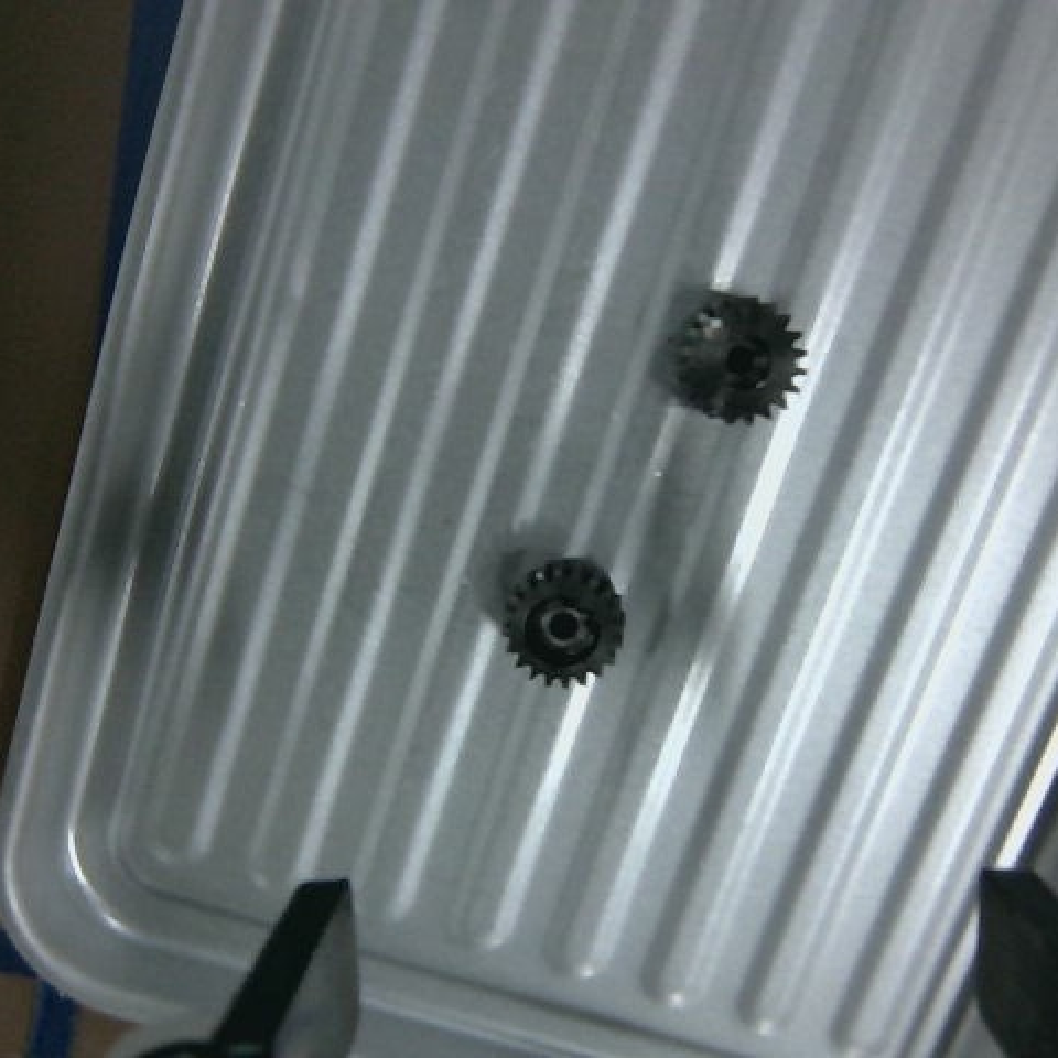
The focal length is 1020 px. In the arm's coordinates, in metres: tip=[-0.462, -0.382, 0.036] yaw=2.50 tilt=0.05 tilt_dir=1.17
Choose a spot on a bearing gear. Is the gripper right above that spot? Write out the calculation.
Bearing gear: pixel (563, 607)
Going straight down, the gripper lands at: (645, 808)
Error right in the image ~ -0.015 m
Error up in the image ~ 0.043 m
Image right, in the arm's axes = (cos(yaw), sin(yaw)) = (cos(2.50), sin(2.50)) = (-0.801, 0.598)
Image up, in the arm's axes = (-sin(yaw), cos(yaw)) = (-0.598, -0.801)
Move = error right * image right + error up * image up = -0.015 * (-0.801, 0.598) + 0.043 * (-0.598, -0.801) = (-0.014, -0.043) m
New position = tip + move = (-0.462, -0.382) + (-0.014, -0.043) = (-0.476, -0.425) m
Length of the move = sqrt((-0.014)**2 + (-0.043)**2) = 0.045 m
Lined up (within 0.02 m)? 0.045 >= 0.02, so no
